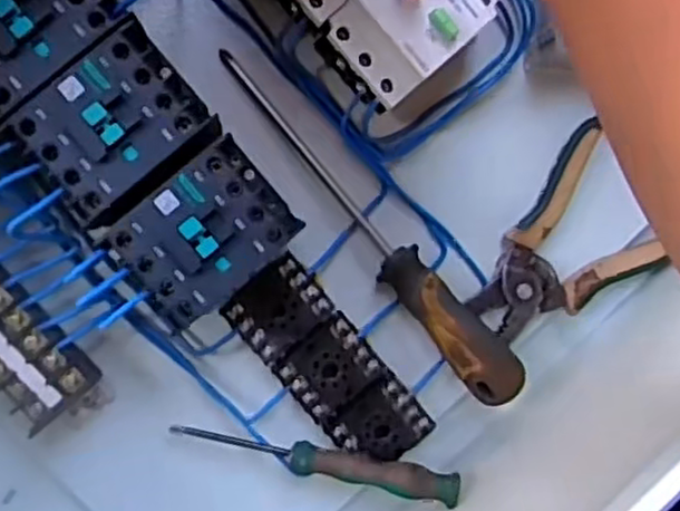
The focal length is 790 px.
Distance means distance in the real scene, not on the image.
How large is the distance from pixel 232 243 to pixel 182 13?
156 millimetres

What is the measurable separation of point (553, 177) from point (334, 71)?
0.464 feet

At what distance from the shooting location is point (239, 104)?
1.471 ft

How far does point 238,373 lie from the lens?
45.8cm

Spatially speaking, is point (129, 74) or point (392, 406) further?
point (392, 406)

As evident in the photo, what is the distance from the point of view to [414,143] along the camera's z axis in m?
0.468

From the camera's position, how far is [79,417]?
0.445 m

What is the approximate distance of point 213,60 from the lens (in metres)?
0.445

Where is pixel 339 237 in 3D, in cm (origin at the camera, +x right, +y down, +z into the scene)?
(0.0, -1.1, 45.4)

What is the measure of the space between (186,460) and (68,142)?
20.3 cm

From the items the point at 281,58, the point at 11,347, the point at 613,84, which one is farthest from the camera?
the point at 281,58

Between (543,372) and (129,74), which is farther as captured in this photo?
(543,372)

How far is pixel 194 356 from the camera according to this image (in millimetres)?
449

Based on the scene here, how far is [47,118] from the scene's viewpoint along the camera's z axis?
347 mm

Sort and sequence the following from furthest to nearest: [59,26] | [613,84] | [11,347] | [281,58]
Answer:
1. [281,58]
2. [11,347]
3. [59,26]
4. [613,84]

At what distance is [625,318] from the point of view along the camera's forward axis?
1.541ft

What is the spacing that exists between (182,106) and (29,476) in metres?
0.247

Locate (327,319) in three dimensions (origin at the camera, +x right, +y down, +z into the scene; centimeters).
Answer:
(-0.7, 3.6, 44.9)

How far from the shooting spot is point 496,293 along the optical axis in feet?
1.551

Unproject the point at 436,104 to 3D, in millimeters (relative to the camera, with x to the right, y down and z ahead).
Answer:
(57, -89, 466)

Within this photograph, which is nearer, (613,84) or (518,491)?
(613,84)

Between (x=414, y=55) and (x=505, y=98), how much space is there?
99 millimetres

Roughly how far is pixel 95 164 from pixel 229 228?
0.065m
